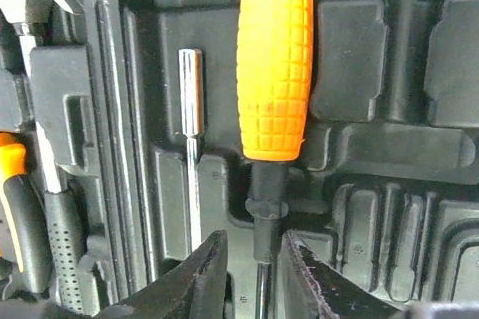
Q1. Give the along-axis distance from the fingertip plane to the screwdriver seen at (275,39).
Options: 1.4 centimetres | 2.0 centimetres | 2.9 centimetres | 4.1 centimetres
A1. 4.1 centimetres

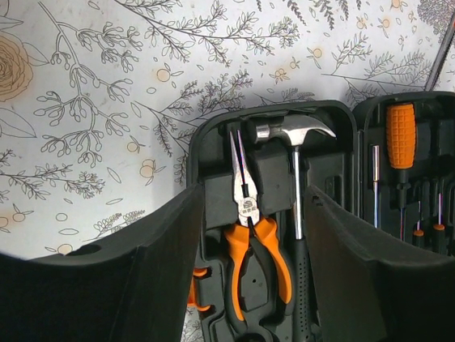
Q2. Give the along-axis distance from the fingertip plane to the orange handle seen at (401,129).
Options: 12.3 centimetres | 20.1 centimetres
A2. 12.3 centimetres

